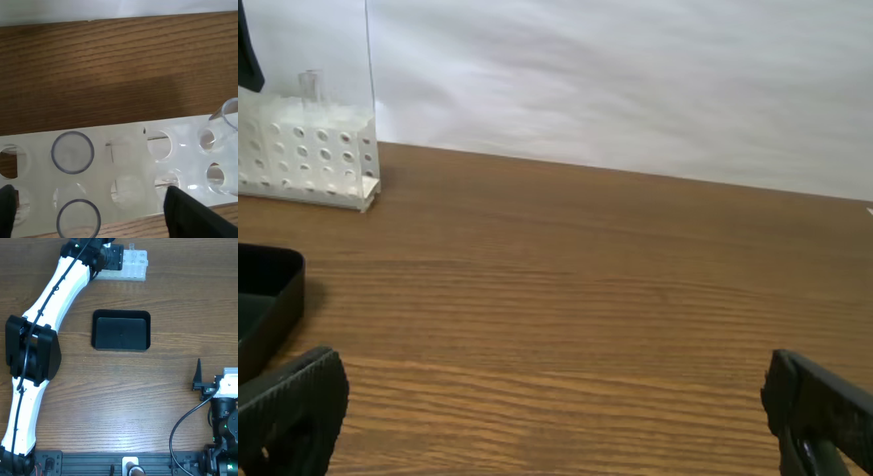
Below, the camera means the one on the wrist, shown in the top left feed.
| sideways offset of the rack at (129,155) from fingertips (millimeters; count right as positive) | 22 |
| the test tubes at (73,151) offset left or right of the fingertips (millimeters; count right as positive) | -11 |
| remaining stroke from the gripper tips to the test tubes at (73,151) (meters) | 0.030 |
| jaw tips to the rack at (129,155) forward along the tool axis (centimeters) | 3.3 |
